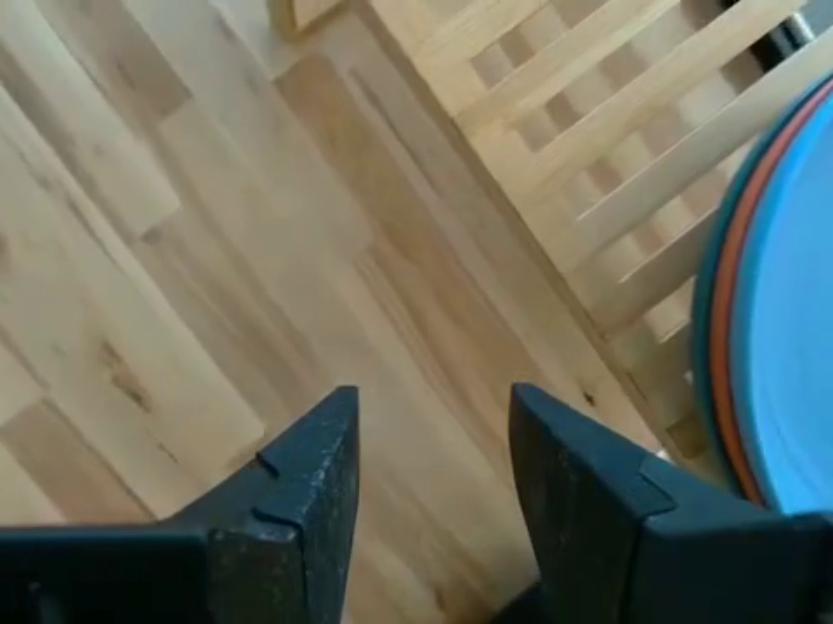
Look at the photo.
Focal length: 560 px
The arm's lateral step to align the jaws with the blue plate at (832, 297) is 13.4 centimeters right.
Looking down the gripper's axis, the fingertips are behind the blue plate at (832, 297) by 7.6 centimeters.
